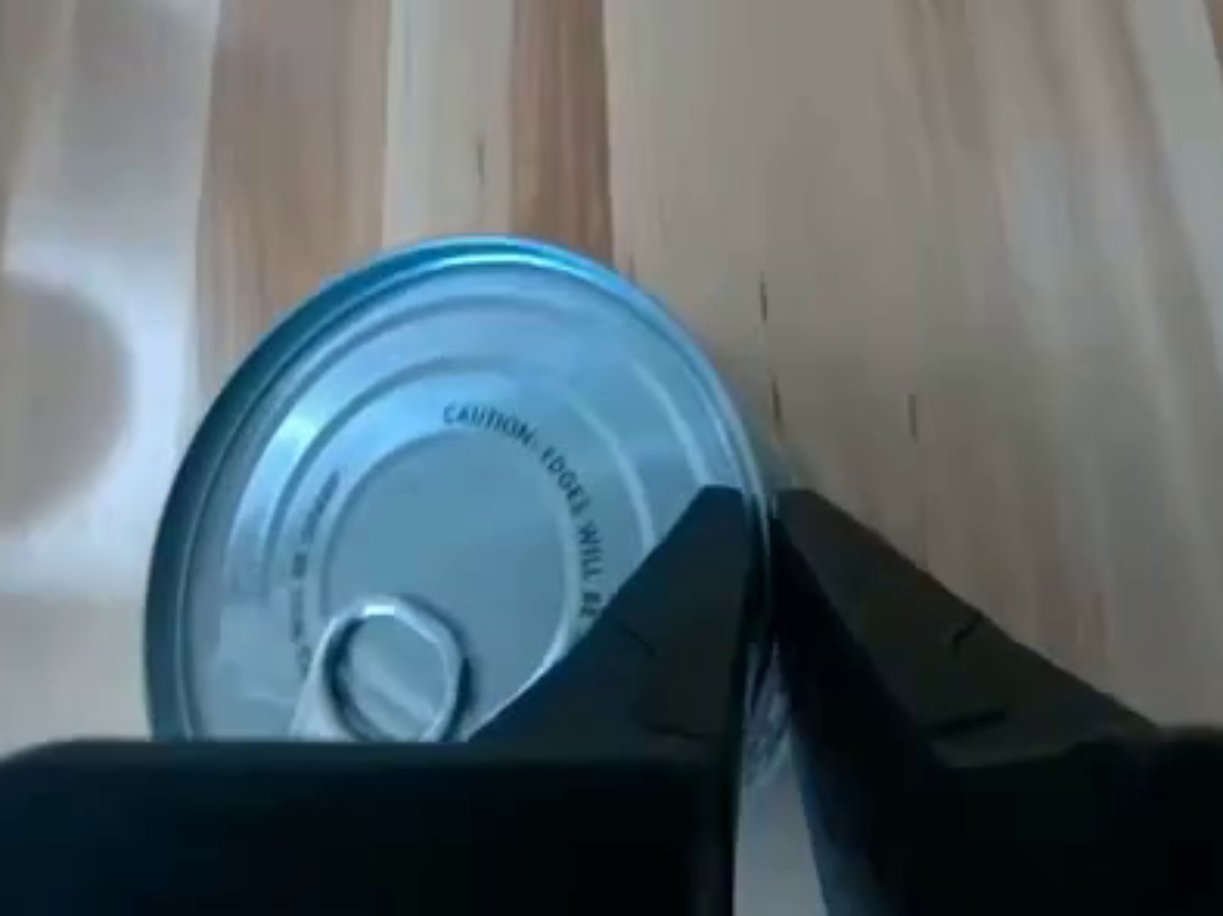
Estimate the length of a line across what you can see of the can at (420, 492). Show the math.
Actual size ≈ 7.5 cm
Edges: (151, 699), (661, 308)
Size in the image = √((661 - 151)² + (699 - 308)²) = 643 px
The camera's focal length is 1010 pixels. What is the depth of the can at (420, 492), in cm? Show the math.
Depth = focal length · actual size / size in the image = 1010 · 7.5 / 643 = 11.8 cm
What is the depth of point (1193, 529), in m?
0.107
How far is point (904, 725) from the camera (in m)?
0.062
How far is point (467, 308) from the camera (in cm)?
11.6
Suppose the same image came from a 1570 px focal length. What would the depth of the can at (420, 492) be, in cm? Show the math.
Depth = focal length · actual size / size in the image = 1570 · 7.5 / 643 = 18.3 cm
